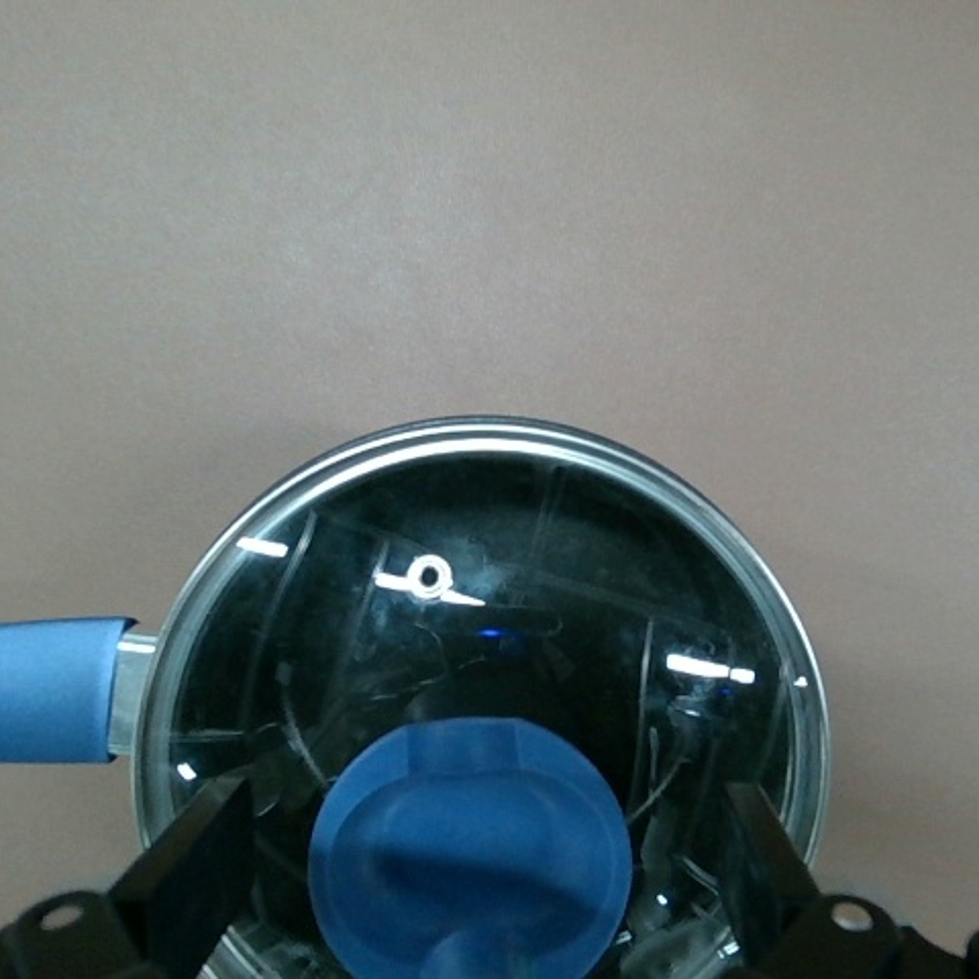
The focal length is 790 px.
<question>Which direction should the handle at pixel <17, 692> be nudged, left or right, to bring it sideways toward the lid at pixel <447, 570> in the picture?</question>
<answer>right</answer>
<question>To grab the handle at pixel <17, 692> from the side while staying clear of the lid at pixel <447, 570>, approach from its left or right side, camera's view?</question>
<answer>left</answer>
